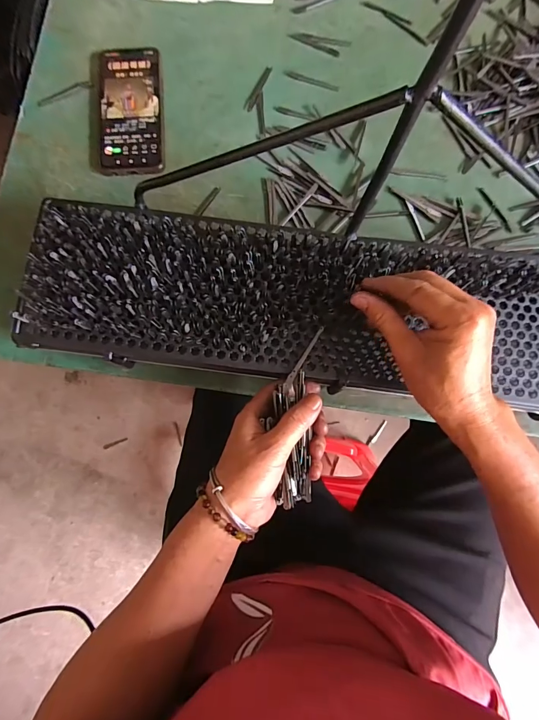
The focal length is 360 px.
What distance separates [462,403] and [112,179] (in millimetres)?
437

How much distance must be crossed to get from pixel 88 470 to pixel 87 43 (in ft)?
2.957

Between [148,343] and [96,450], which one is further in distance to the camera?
[96,450]

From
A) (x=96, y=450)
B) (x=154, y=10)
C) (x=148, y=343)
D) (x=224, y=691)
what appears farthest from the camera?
(x=96, y=450)

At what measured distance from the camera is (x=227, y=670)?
25.5cm

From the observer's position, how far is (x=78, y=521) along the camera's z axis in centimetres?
96.3

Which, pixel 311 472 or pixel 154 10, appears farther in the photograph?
pixel 154 10

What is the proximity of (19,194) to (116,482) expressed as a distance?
0.765 m

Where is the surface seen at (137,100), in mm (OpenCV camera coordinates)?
(-158, -312, 435)

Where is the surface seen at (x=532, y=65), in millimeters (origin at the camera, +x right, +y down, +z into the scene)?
(316, -353, 433)

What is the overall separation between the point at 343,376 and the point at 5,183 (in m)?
0.444

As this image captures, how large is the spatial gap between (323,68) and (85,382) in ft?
2.973

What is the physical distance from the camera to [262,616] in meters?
0.316

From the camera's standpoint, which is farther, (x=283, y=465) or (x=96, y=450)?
(x=96, y=450)

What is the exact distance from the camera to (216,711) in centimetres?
22.1

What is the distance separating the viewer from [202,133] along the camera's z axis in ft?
1.436

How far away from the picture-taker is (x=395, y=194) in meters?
0.421

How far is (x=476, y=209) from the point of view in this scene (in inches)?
16.62

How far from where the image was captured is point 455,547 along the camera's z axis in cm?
39.7

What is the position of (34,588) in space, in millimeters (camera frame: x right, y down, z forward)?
(-617, 597, 946)

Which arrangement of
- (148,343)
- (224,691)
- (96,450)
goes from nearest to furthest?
(224,691), (148,343), (96,450)

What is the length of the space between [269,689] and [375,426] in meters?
0.816

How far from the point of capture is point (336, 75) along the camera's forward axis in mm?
450
